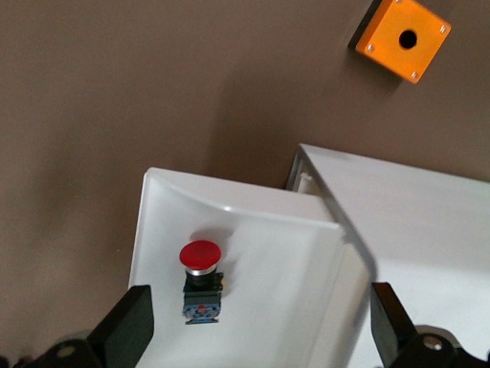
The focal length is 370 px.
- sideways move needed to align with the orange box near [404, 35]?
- That's 14.9 centimetres to the right.
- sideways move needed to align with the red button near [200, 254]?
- That's 6.7 centimetres to the left.
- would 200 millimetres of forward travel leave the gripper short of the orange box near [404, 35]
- yes
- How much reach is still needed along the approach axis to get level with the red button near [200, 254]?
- About 17.3 centimetres.
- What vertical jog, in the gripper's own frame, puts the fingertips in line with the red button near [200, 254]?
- Move 5.2 centimetres down.
